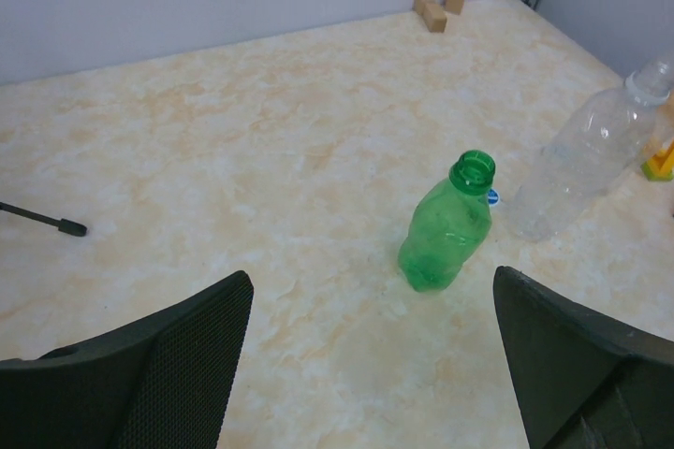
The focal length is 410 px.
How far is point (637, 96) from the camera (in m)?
0.300
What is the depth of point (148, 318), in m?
0.093
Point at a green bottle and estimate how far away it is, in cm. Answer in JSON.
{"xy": [450, 222], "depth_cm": 30.7}
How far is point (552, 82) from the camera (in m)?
0.636
